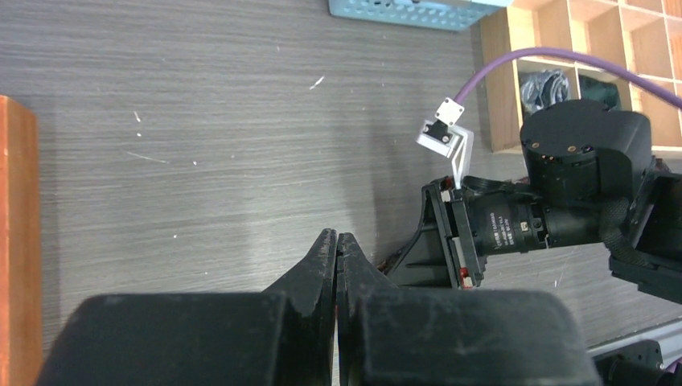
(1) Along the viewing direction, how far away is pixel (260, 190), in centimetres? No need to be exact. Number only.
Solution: 36
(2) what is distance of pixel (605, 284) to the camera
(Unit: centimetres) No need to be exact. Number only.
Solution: 51
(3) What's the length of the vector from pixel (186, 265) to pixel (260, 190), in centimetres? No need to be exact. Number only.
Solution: 10
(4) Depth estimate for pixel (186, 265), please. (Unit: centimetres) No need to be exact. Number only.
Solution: 33
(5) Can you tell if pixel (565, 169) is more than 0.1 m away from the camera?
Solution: Yes
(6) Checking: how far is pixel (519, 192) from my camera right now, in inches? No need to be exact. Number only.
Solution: 11
